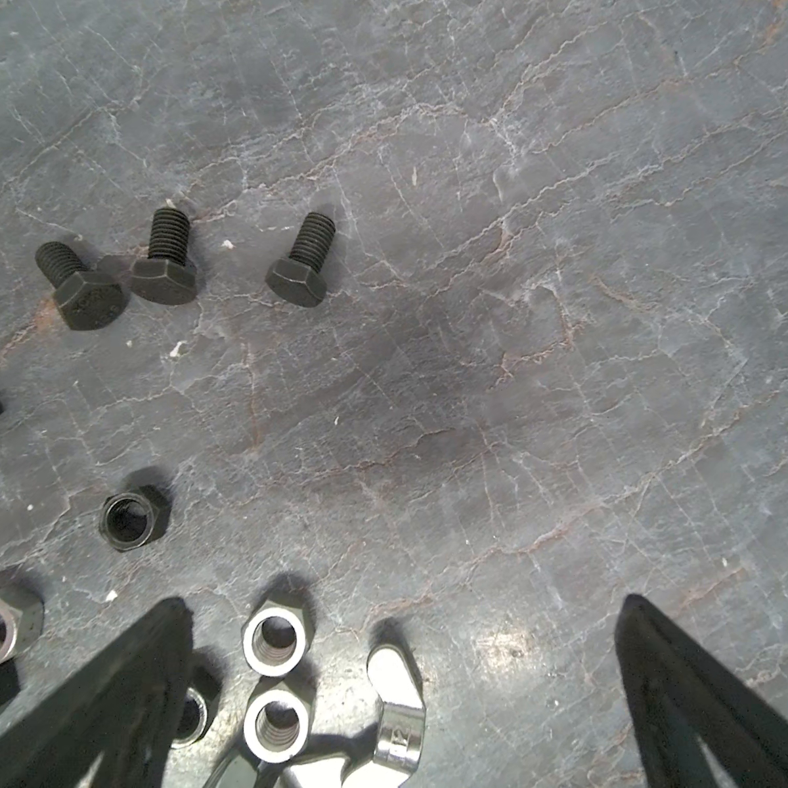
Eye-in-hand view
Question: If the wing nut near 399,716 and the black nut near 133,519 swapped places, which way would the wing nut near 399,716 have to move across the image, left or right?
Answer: left

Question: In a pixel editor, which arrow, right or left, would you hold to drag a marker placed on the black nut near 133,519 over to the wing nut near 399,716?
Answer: right

